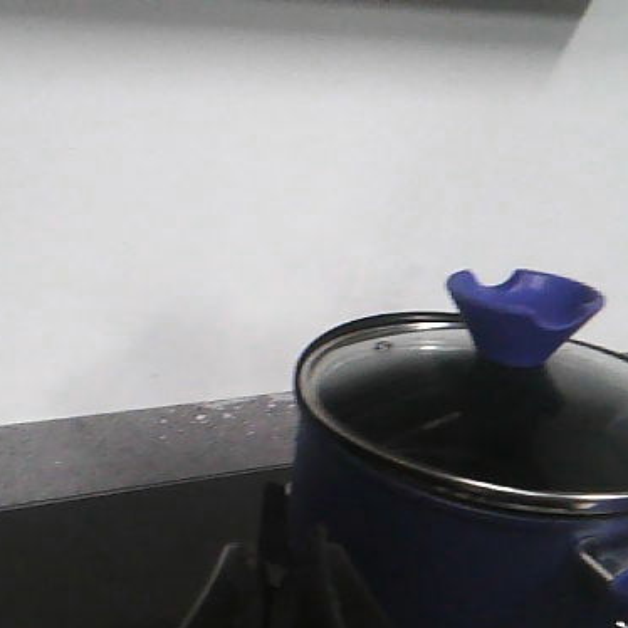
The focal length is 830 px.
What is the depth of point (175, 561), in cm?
46.2
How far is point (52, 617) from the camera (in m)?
0.419
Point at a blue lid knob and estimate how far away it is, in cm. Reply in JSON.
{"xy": [521, 318], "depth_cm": 30.0}
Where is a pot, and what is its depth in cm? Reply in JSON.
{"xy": [494, 462], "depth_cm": 29.0}
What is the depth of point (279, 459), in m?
0.557
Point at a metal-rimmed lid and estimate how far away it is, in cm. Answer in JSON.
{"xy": [439, 402], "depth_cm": 32.8}
